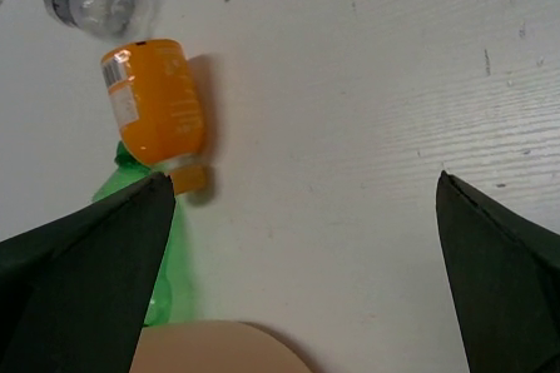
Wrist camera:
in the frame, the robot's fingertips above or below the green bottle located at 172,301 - above
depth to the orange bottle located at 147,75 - 358 millimetres
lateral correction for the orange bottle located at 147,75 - left
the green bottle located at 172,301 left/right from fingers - left 119 millimetres
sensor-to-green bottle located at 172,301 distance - 400 millimetres
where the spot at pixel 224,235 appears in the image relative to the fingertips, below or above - below
